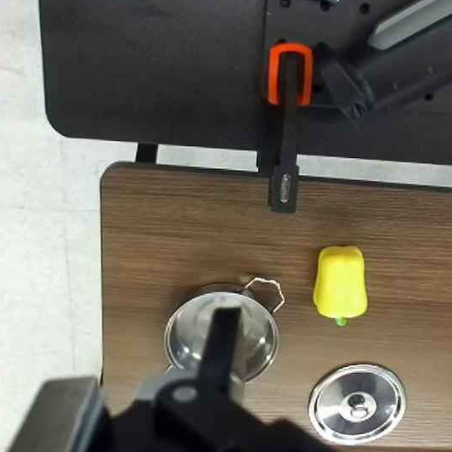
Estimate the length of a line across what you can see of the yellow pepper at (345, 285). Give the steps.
Real size ≈ 4.6 cm
Opposite edges: (313, 285), (365, 285)
Size in pixels = 365 - 313 = 52 px
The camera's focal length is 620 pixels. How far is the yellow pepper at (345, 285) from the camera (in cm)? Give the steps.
Distance from the camera = focal length · real size / size in pixels = 620 · 4.6 / 52 = 54.8 cm
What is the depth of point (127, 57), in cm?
47.6
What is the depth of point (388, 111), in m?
0.464
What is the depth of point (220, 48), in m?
0.478
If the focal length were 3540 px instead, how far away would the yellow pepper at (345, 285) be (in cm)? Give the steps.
Distance from the camera = focal length · real size / size in pixels = 3540 · 4.6 / 52 = 313.2 cm
